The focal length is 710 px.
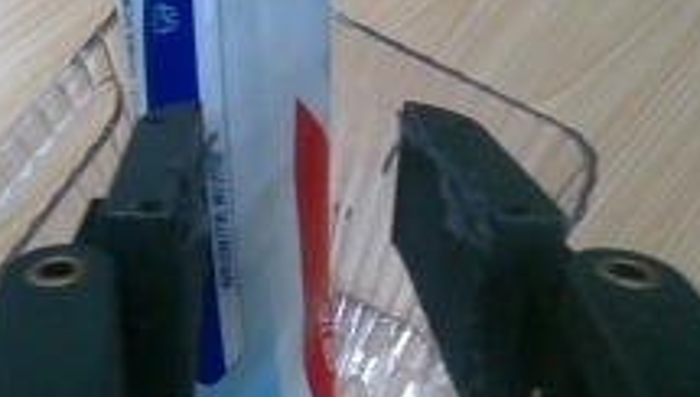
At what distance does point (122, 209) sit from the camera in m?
0.077

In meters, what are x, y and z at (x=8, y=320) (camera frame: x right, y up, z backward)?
(-0.032, -0.012, -0.064)

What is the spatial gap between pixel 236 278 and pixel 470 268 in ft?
0.114

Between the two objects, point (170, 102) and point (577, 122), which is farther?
point (577, 122)

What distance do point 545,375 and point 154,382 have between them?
4.5 cm

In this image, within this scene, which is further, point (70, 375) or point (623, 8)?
point (623, 8)

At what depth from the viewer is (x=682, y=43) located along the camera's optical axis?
294mm

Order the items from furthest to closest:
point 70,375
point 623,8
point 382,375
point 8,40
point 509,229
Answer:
1. point 623,8
2. point 8,40
3. point 382,375
4. point 509,229
5. point 70,375

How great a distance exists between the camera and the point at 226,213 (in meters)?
0.100

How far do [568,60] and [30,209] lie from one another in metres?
0.208

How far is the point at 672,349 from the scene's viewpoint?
6.8 centimetres

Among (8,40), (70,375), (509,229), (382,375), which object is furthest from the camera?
(8,40)

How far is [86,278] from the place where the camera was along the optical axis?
71 mm

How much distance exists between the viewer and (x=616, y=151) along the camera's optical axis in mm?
265

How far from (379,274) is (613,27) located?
0.149m

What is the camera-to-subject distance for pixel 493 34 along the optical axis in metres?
0.288

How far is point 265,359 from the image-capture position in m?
0.122

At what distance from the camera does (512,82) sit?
276 millimetres

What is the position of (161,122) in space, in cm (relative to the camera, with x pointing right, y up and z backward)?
(-2.6, 1.1, -9.5)

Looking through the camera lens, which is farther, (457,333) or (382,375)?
(382,375)

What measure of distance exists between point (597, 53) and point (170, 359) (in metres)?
0.248

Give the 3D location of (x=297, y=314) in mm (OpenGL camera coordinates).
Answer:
(-9, -19, -117)

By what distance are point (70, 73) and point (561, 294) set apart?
0.221 metres
